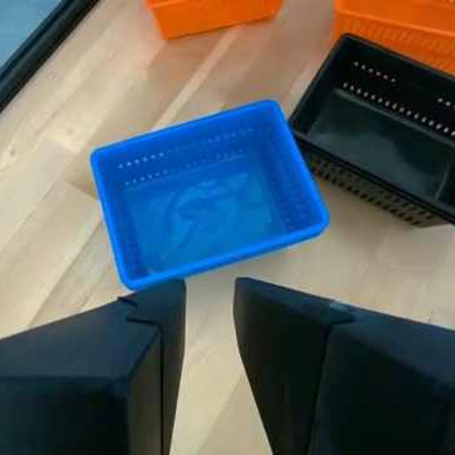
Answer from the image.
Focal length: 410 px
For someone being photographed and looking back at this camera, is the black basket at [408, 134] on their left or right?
Left
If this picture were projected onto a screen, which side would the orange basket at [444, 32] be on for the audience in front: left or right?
Right
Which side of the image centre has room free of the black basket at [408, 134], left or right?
Left
